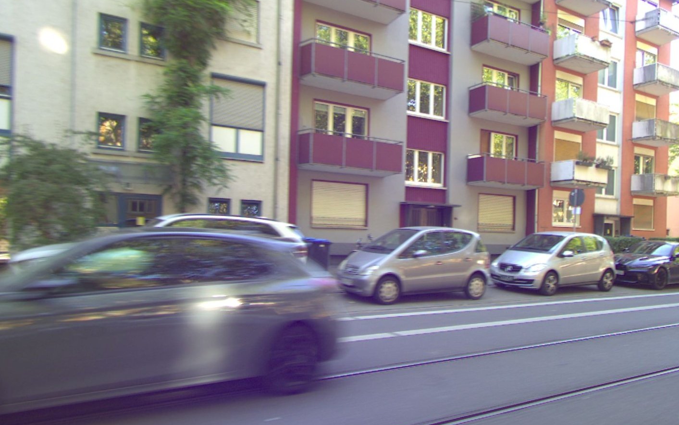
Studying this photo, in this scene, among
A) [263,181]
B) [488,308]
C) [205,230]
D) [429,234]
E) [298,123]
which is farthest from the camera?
[298,123]

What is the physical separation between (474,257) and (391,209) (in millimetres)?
7741

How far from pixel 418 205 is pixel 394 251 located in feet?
31.8

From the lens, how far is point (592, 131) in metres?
23.5

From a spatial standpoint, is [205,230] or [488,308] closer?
[205,230]

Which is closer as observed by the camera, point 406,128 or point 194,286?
point 194,286

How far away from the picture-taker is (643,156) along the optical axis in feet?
90.0

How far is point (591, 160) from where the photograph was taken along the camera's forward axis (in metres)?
21.5

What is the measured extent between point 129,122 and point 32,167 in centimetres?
332

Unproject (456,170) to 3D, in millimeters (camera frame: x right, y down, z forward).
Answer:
(4965, -1720, 19837)

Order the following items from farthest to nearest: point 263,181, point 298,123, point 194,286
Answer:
point 298,123 > point 263,181 > point 194,286

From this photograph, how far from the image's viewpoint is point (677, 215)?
1751 inches

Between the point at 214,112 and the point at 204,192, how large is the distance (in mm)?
2357

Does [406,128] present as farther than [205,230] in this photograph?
Yes

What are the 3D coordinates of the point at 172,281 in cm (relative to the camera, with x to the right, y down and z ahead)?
(-132, 53, 382)

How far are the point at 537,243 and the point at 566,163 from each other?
10299 millimetres

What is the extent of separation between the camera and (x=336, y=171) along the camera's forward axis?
17.2m

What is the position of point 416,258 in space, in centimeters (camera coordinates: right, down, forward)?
(165, 94, 1000)

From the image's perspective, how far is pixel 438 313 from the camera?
8.16m

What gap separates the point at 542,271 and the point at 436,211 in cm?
824

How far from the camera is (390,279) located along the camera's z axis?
31.8 ft

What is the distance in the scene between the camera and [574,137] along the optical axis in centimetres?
2292

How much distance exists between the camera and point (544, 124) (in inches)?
859
